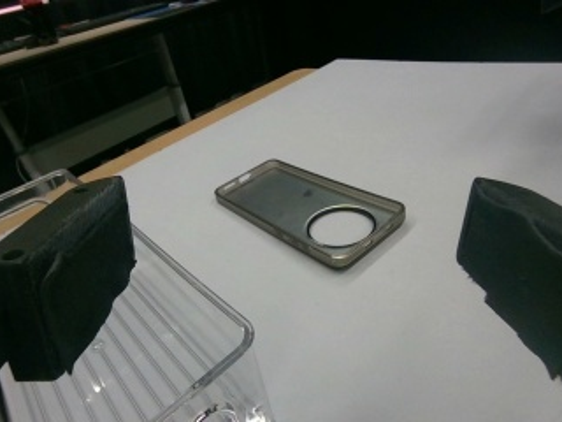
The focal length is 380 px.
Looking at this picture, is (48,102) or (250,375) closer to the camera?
(250,375)

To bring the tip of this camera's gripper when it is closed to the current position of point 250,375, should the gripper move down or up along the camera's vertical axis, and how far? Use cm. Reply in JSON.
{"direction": "down", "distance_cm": 5.7}

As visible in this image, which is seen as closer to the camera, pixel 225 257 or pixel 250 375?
pixel 250 375

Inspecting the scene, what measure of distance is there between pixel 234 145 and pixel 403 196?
22.9cm

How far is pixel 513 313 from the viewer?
0.256 feet

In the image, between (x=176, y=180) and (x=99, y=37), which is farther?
(x=99, y=37)

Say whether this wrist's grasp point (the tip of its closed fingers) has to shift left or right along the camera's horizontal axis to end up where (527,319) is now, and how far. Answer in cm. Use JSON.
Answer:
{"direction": "right", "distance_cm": 4.1}

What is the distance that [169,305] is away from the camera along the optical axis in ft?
0.867

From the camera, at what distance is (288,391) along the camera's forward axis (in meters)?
0.200

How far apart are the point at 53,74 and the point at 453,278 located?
1.984 metres

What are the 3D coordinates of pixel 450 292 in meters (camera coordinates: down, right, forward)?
(0.050, 0.104, 0.236)

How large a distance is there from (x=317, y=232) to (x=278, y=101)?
0.337 meters

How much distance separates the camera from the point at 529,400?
0.178 metres

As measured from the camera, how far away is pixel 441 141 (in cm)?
39.4

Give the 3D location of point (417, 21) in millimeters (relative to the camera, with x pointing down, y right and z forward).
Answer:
(-602, 433, 1219)

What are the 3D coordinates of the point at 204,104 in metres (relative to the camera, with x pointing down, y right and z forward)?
(-0.705, -0.508, 2.505)

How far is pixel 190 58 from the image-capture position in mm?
2323

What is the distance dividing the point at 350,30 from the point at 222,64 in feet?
4.136

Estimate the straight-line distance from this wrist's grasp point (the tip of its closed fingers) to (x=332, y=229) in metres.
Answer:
0.194

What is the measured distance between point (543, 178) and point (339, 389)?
24.9 cm

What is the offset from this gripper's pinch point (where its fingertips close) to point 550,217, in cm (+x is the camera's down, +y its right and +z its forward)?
(-0.5, 4.3, -4.1)

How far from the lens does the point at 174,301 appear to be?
0.267m

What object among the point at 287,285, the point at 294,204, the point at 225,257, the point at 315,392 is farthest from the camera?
the point at 294,204

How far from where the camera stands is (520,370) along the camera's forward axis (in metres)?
0.190

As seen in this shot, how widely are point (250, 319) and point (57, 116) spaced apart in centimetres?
193.3

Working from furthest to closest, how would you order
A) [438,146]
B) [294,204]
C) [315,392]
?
[438,146], [294,204], [315,392]

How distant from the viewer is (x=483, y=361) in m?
0.197
